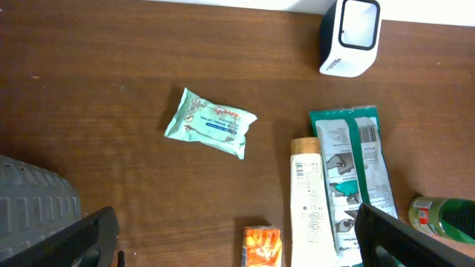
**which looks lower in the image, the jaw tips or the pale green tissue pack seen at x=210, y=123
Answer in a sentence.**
The jaw tips are lower in the image.

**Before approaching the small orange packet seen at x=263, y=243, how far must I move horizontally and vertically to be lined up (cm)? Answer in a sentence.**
Lining the jaws up with the small orange packet seen at x=263, y=243 requires a translation of 3.7 centimeters to the right and 23.3 centimeters down.

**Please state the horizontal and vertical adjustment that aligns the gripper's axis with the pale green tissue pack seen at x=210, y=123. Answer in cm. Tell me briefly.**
Go 4.3 centimeters to the left and 7.5 centimeters down.

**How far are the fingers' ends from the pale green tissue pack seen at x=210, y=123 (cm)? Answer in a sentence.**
Distance from the claw tips to the pale green tissue pack seen at x=210, y=123 is estimated at 28.0 centimeters.

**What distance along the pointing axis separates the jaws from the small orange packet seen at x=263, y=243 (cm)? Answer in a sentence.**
The remaining forward travel before the fingers are even with the small orange packet seen at x=263, y=243 is 17.9 centimeters.

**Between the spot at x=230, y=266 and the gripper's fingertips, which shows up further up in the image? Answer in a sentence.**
In the image, the gripper's fingertips appear further up.

